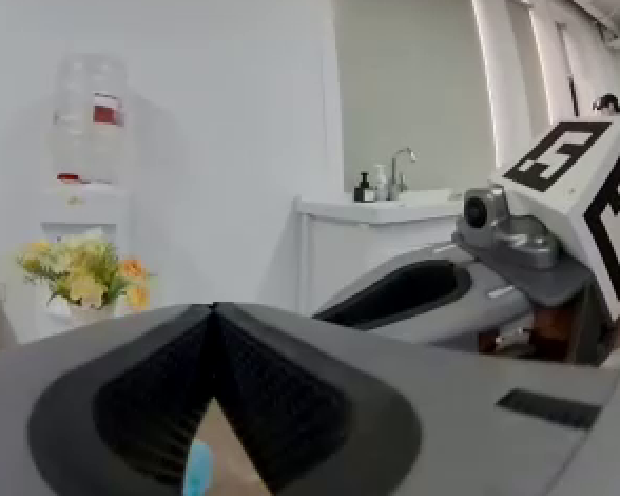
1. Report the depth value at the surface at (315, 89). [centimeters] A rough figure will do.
148 cm
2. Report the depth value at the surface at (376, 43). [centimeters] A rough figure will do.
173 cm
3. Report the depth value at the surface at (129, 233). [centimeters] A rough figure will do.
122 cm
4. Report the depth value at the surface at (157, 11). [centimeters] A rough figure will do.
106 cm
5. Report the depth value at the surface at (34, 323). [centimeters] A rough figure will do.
112 cm
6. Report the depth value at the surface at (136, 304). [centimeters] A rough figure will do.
42 cm
